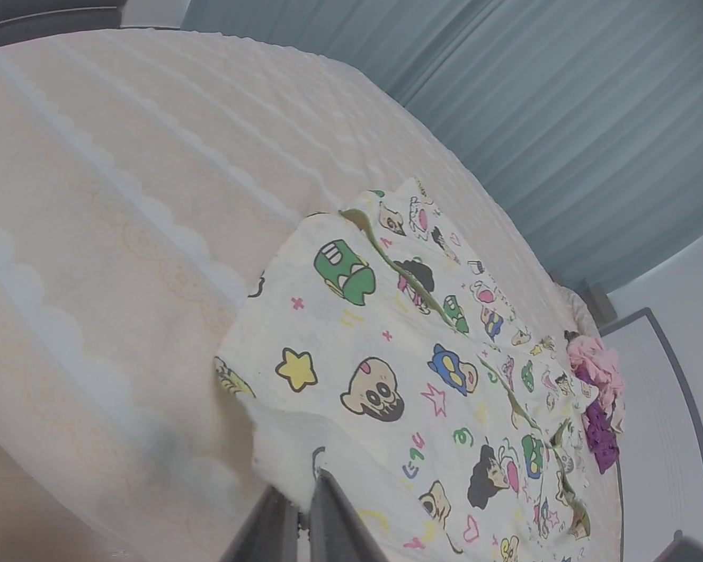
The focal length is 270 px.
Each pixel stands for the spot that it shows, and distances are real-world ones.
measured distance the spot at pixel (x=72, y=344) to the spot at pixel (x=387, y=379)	15.8 cm.
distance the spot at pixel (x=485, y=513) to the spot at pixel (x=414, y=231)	26.4 cm.
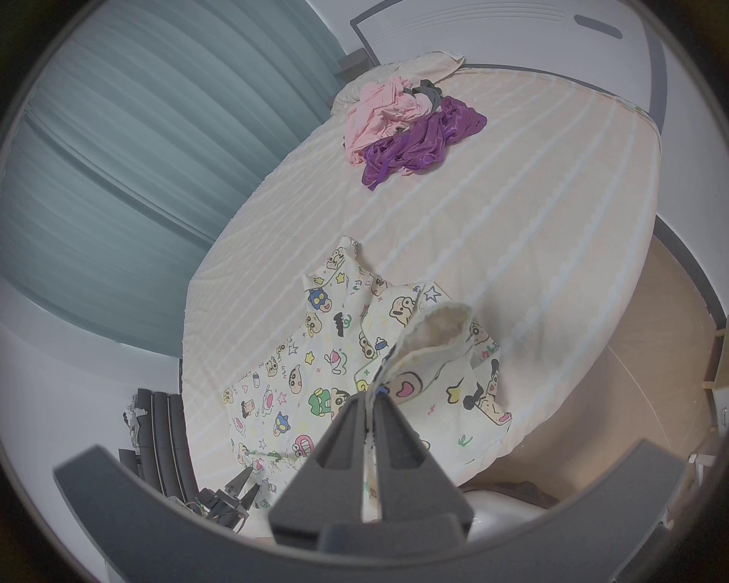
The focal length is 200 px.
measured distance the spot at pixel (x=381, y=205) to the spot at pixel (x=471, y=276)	24.7 cm.
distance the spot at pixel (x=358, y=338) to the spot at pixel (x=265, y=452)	33.5 cm.
